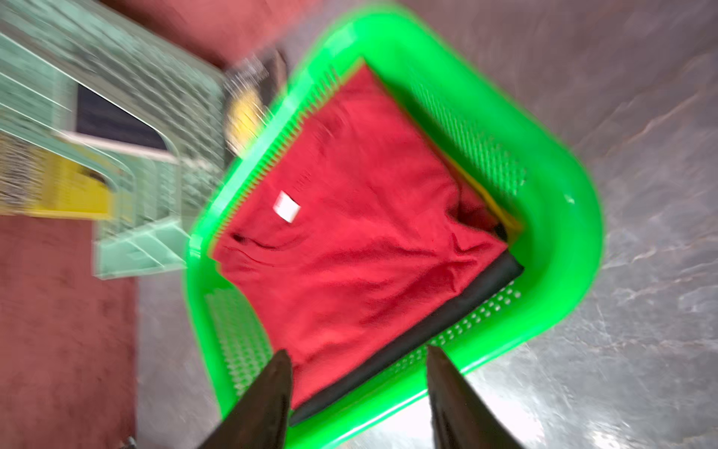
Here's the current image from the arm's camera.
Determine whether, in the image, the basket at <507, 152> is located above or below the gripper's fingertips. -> In the image, the basket at <507, 152> is above the gripper's fingertips.
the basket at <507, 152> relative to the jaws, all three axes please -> 9.6 cm right, 5.3 cm up and 10.0 cm forward, gripper frame.
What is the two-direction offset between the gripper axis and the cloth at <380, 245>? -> The sideways and vertical offset from the gripper's axis to the cloth at <380, 245> is 2.3 cm right and 4.0 cm down.
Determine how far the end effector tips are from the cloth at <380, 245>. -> The gap is 15.3 cm.
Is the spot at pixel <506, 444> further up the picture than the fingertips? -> No.
